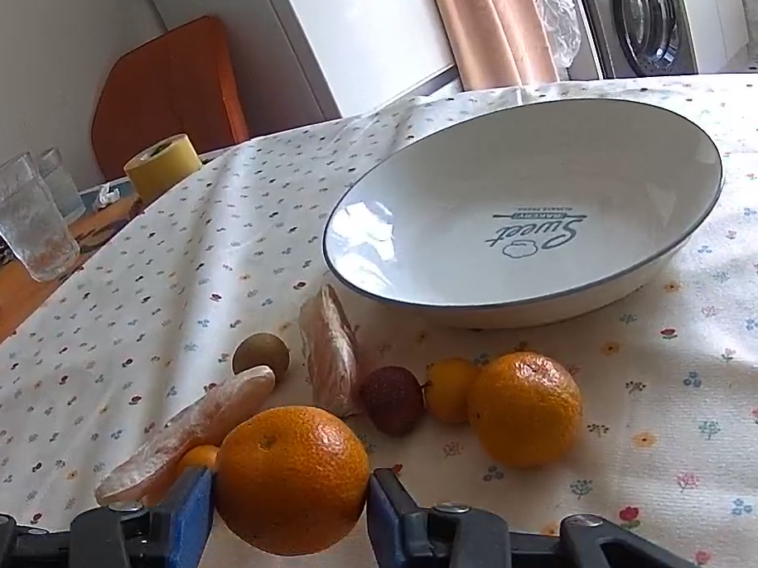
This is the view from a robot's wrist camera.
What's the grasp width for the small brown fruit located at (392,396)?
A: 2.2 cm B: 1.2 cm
A: 2.2 cm
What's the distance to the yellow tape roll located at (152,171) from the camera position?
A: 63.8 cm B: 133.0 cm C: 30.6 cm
A: 63.8 cm
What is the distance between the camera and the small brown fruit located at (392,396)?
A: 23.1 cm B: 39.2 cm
A: 23.1 cm
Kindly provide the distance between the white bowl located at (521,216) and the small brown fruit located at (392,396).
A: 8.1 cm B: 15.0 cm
B: 15.0 cm
